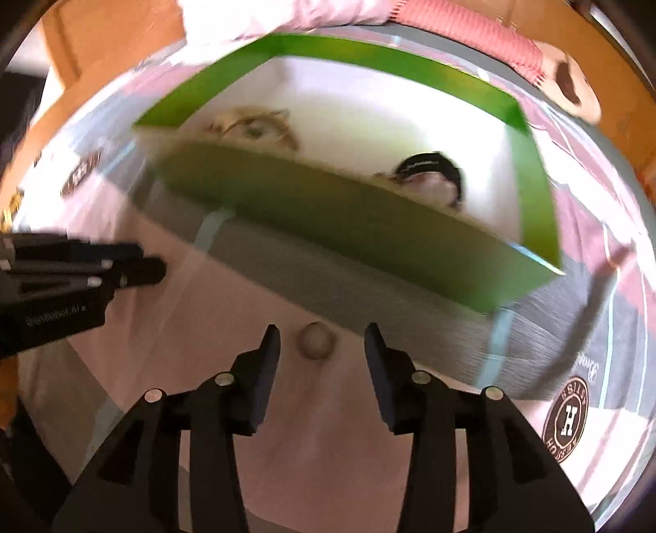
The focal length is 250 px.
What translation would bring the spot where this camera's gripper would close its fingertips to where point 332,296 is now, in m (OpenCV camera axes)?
(0.004, -0.020, 0.017)

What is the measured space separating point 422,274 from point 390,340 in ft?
0.137

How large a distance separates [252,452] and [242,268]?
111 millimetres

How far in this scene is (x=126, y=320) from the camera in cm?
13.5

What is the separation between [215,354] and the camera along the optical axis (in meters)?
0.130

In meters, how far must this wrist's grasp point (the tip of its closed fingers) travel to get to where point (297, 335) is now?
0.018

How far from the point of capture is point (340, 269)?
6.00 inches

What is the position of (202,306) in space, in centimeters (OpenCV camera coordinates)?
(-7.5, 2.4, 14.2)

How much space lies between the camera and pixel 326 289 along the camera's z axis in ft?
0.485

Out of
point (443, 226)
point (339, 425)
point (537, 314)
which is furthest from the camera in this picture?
point (537, 314)

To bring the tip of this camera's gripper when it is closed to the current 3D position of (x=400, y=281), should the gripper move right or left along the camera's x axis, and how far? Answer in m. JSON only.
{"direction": "right", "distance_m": 0.046}

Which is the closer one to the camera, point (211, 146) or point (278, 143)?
point (211, 146)

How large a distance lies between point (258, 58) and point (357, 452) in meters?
0.357

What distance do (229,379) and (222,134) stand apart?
0.538ft

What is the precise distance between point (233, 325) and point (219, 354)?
19mm

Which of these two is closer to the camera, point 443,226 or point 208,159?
point 443,226

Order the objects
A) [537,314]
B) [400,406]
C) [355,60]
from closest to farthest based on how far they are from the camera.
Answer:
[400,406]
[537,314]
[355,60]

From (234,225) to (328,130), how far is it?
0.408 feet

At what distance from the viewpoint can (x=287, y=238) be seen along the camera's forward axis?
0.524 feet

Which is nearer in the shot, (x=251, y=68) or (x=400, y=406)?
(x=400, y=406)

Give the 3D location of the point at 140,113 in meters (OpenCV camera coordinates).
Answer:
(-0.269, -0.226, 0.244)

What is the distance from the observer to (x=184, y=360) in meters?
0.128

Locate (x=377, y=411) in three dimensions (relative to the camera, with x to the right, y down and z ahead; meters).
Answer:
(0.029, 0.079, 0.120)

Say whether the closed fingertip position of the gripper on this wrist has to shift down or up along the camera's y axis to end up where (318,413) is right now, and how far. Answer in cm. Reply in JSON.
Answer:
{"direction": "down", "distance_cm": 4.2}

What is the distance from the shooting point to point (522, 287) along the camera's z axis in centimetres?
10.1

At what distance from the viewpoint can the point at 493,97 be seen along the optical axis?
0.165 m

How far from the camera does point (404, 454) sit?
4.29 inches
